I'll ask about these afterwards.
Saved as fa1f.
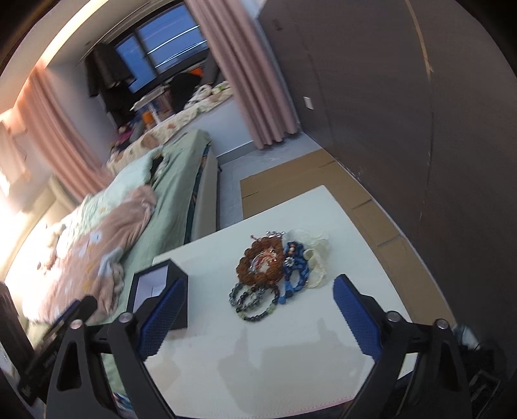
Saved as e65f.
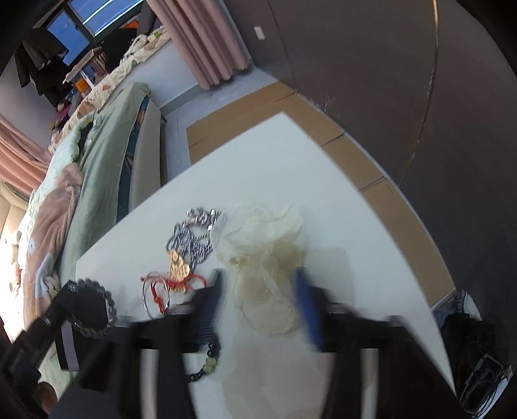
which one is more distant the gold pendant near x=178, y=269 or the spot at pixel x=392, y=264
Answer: gold pendant near x=178, y=269
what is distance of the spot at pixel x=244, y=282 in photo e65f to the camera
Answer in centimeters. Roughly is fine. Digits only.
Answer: 14
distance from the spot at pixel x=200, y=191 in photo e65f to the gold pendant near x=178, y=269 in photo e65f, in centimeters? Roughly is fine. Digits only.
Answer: 9
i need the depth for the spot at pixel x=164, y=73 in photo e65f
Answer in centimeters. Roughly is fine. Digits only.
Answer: 109
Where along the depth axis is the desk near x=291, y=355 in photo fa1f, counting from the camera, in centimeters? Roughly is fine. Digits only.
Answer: 21
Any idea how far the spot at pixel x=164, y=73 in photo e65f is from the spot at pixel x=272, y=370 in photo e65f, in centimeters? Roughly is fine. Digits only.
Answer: 175
